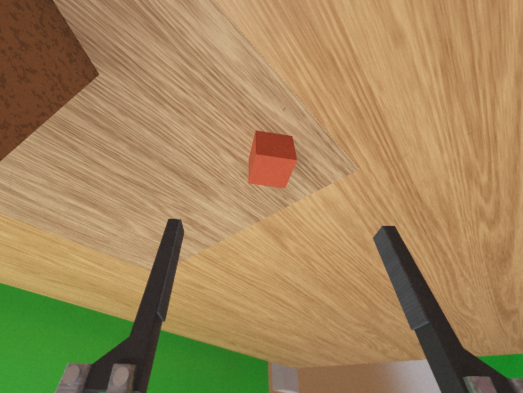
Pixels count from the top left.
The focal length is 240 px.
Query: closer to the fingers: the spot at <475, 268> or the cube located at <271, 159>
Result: the cube located at <271, 159>
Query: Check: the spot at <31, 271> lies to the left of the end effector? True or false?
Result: true
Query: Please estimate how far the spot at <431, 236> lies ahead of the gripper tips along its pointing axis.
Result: 68 millimeters
